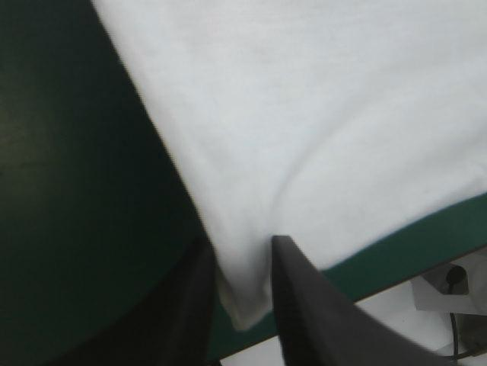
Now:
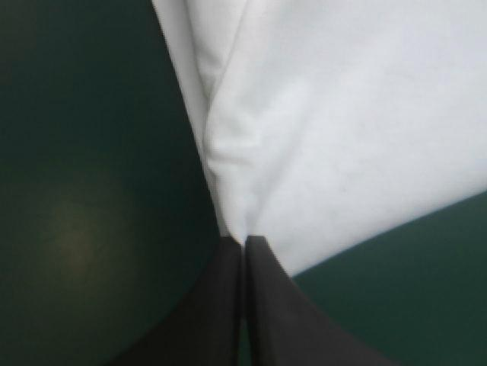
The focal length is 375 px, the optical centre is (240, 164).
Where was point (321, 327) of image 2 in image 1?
on the gripper
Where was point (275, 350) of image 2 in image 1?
on the gripper
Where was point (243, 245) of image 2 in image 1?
on the gripper
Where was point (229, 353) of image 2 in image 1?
on the gripper
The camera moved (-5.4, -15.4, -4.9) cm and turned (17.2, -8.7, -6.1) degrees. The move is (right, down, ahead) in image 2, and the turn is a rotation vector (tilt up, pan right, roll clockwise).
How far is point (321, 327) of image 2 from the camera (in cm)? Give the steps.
In image 1: it moves with the camera, so can't triangulate
Estimated depth ≈ 7.0 cm
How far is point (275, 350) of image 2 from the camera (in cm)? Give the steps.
In image 1: it moves with the camera, so can't triangulate
Estimated depth ≈ 6.2 cm
